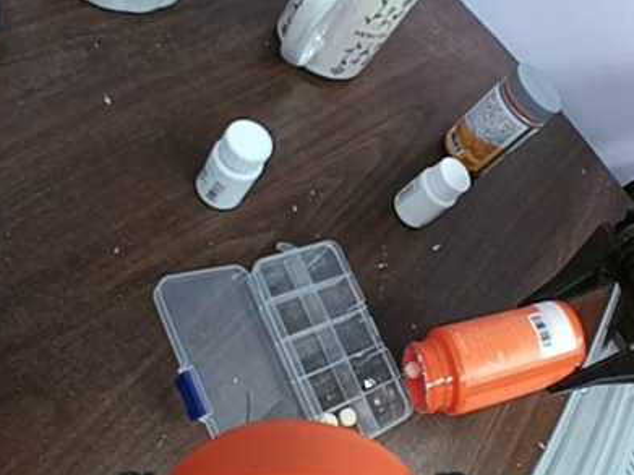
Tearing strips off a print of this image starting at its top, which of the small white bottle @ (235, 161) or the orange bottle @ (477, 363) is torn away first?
the small white bottle
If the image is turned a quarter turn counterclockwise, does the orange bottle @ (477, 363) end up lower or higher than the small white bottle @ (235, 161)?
higher
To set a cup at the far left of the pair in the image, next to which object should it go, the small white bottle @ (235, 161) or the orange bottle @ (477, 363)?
the small white bottle
